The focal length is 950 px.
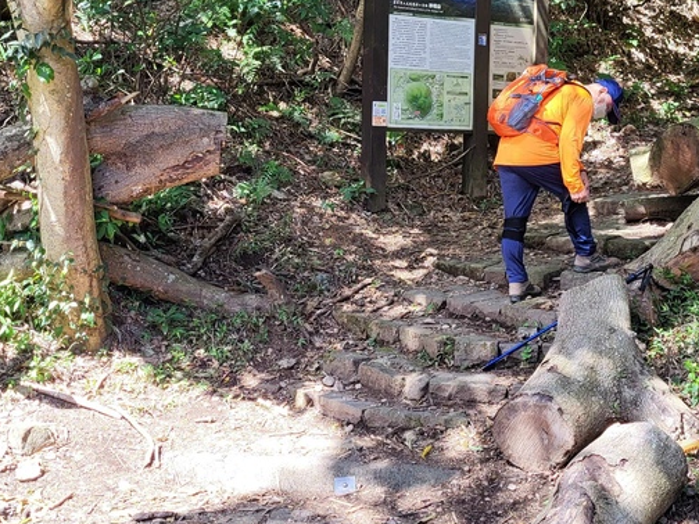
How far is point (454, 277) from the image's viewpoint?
278 inches

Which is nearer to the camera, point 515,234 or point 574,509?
point 574,509

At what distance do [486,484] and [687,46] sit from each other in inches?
389

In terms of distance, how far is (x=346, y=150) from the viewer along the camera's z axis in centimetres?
922

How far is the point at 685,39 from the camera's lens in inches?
498

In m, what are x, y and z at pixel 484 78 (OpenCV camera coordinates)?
(1.24, -1.69, 8.64)

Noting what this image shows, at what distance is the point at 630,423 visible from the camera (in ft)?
14.3

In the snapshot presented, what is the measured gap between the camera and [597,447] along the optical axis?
13.5 feet

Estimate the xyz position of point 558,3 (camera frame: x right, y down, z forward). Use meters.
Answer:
(2.66, -3.29, 11.92)

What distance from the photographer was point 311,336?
256 inches

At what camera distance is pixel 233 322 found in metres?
6.55

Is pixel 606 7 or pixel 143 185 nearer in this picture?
pixel 143 185

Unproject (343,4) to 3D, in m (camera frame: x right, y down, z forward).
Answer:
(-0.07, -2.99, 10.88)

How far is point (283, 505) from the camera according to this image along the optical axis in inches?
182

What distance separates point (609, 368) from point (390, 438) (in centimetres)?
122

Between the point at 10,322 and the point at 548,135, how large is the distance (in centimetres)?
365

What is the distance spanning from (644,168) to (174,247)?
363 centimetres

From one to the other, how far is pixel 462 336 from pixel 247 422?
1385mm

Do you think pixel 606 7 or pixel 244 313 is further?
pixel 606 7

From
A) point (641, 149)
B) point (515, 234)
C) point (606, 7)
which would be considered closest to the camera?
point (515, 234)

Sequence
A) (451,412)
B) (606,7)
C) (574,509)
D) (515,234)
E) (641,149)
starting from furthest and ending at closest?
1. (606,7)
2. (641,149)
3. (515,234)
4. (451,412)
5. (574,509)

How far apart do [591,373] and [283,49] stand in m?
6.15

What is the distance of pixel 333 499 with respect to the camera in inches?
181
